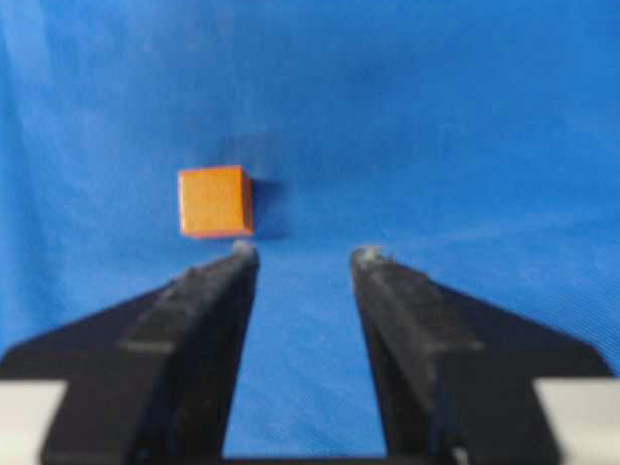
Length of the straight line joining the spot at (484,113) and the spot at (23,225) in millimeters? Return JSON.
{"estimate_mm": 204}
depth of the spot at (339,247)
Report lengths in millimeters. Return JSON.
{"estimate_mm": 277}
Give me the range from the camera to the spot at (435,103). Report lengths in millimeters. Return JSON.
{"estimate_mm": 280}
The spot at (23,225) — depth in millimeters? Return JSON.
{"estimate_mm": 284}
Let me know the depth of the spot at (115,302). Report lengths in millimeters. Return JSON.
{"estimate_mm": 280}
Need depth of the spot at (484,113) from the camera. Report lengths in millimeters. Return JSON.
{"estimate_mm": 279}
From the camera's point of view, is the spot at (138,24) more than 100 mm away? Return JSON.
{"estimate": true}
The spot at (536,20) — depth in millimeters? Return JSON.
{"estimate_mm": 282}
